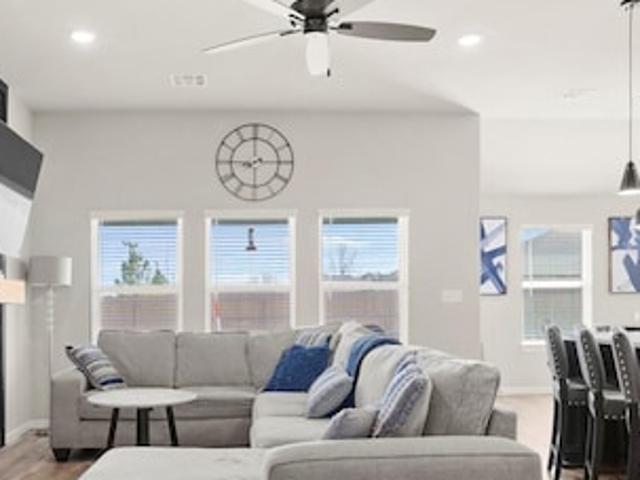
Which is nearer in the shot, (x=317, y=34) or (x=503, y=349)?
(x=317, y=34)

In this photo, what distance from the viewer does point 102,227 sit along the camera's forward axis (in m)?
6.62

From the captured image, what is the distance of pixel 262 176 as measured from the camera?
674 cm

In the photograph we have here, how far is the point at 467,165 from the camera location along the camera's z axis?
6.94m

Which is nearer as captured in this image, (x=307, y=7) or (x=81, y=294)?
(x=307, y=7)

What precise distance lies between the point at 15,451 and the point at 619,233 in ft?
23.7

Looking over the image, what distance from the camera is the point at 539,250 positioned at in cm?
896

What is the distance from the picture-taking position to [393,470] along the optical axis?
7.27ft

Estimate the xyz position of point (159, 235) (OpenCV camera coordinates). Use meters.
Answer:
(-1.54, -0.03, 6.66)

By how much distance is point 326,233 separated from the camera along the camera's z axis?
6820 mm

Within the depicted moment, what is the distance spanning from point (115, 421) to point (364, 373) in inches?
77.3

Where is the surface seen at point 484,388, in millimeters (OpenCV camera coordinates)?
(580, 529, 2522)

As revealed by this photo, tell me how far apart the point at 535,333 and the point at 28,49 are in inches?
260

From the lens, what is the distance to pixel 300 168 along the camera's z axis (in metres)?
6.78

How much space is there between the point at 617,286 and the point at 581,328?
537cm

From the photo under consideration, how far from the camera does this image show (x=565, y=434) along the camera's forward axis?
4.51 metres

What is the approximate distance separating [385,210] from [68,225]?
9.84 ft

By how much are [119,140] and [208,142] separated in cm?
84

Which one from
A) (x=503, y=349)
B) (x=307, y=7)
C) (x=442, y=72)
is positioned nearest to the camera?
(x=307, y=7)

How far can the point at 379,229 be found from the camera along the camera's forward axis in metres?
6.89

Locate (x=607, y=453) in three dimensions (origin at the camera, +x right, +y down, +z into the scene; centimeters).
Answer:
(187, 141, 468)

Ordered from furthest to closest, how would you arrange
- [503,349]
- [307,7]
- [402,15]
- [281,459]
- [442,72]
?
[503,349]
[442,72]
[402,15]
[307,7]
[281,459]

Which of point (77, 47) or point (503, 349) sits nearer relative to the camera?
point (77, 47)
